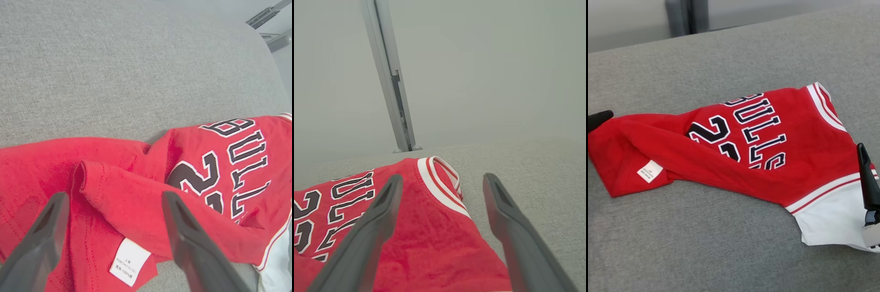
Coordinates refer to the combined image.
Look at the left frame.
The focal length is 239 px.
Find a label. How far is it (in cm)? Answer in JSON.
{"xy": [129, 262], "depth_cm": 19.5}
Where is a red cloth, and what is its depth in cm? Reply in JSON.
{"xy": [14, 180], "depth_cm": 15.2}
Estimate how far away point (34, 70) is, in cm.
19.5
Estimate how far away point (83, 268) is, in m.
0.17
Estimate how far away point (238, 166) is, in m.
0.25
